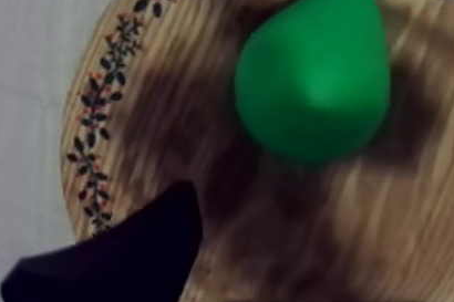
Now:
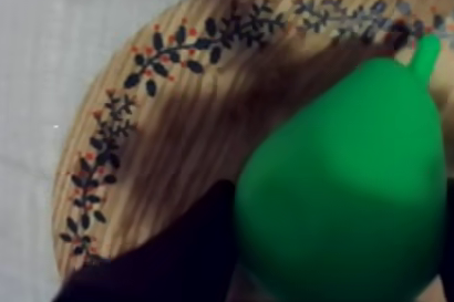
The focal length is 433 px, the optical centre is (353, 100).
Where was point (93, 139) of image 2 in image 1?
[103, 60]
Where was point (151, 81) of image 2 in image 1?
[157, 4]
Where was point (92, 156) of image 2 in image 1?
[101, 76]
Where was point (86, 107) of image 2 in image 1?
[99, 32]
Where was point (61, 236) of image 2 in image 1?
[68, 156]
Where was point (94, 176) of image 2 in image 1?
[102, 94]
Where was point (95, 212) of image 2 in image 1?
[101, 130]
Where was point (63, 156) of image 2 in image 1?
[75, 78]
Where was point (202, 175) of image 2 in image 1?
[198, 87]
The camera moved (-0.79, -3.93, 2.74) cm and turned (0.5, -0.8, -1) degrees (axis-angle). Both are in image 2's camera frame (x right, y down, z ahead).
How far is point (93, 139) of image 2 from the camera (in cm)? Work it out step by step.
Match in image 1: (103, 60)
Lens distortion: too large to triangulate
Depth: about 17.0 cm
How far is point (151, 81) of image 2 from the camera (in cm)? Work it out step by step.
Match in image 1: (157, 4)
Lens distortion: too large to triangulate
Depth: about 16.9 cm
